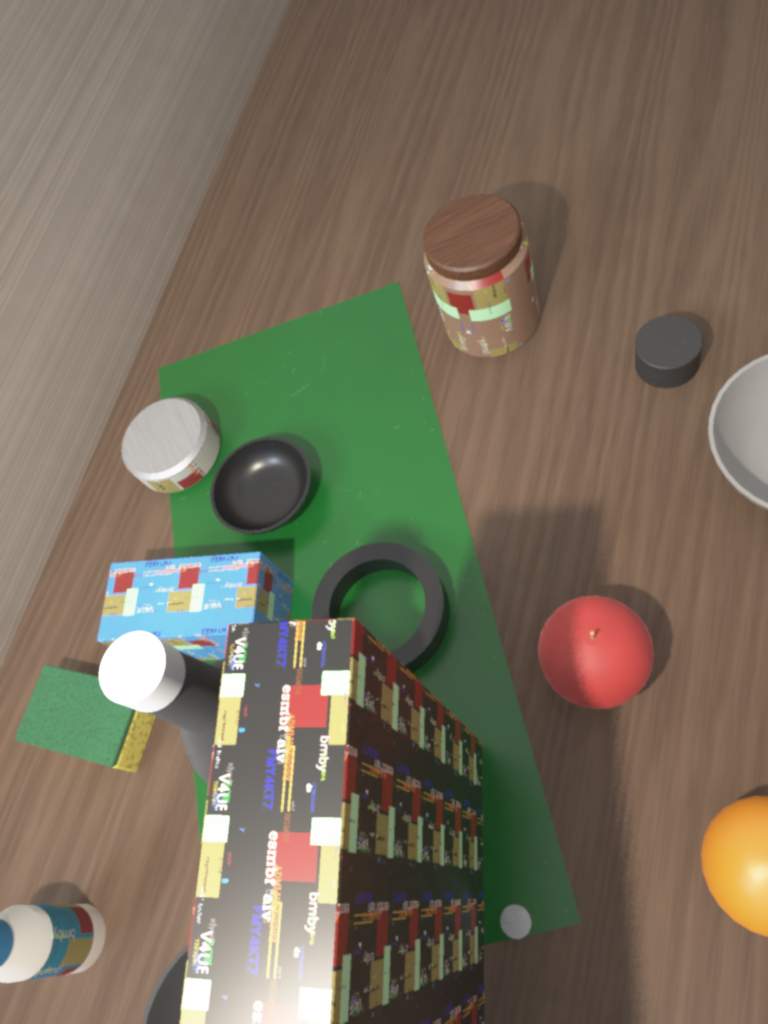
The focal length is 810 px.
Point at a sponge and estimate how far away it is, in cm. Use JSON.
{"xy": [83, 720], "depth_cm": 63.1}
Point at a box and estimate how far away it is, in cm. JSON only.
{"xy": [194, 599], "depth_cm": 60.9}
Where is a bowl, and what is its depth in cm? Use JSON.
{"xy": [260, 485], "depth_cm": 71.5}
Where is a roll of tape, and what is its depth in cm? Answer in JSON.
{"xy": [389, 560], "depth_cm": 63.1}
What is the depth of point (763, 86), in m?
0.754
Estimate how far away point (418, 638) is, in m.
0.596
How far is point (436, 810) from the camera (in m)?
0.423
